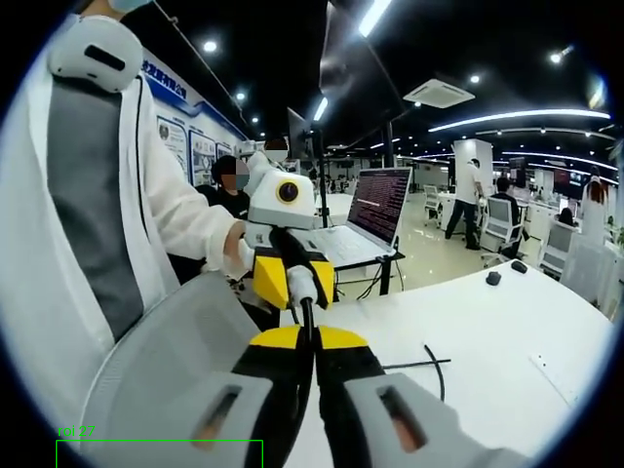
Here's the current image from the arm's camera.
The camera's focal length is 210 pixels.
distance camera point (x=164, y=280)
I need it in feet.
0.8 ft, roughly.

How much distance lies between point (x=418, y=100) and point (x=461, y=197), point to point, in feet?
My estimate is 5.9 ft.

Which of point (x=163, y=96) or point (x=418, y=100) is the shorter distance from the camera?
Point (x=163, y=96) is the nearer one.

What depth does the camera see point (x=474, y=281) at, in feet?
1.9 ft from the camera.

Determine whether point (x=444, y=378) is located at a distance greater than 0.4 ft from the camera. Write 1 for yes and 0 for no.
1

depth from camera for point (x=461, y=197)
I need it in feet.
Somewhere near 9.2 ft.

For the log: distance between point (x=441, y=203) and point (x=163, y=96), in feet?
I get 16.6 ft.

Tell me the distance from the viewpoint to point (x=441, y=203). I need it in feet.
Somewhere near 12.2 ft.

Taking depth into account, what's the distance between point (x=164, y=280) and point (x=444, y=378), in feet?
About 1.7 ft.

